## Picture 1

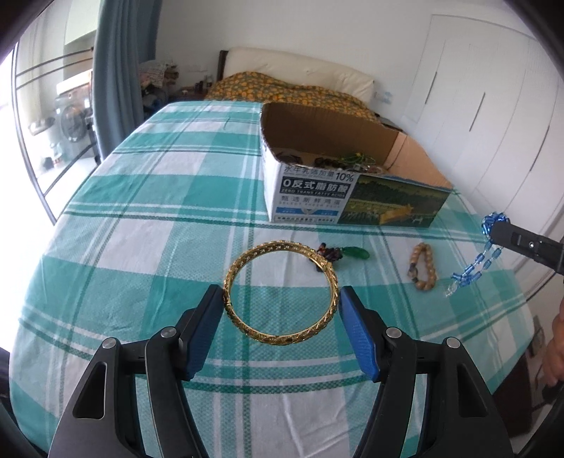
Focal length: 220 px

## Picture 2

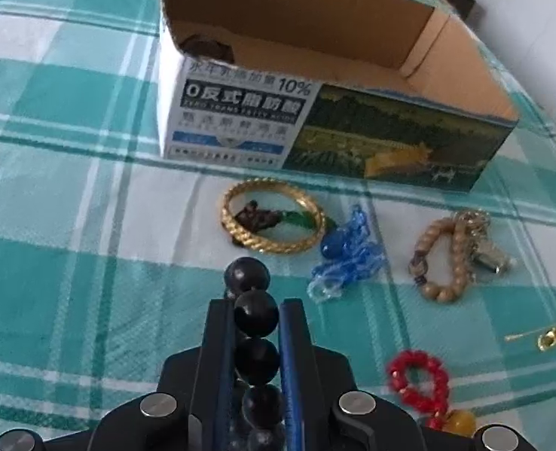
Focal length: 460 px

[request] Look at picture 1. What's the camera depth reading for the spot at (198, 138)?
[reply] 380 millimetres
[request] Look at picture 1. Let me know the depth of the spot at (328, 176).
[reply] 210 millimetres
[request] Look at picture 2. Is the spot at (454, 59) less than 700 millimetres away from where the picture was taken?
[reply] yes
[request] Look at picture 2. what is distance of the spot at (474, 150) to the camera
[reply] 345 millimetres
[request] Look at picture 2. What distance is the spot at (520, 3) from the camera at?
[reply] 2200 millimetres
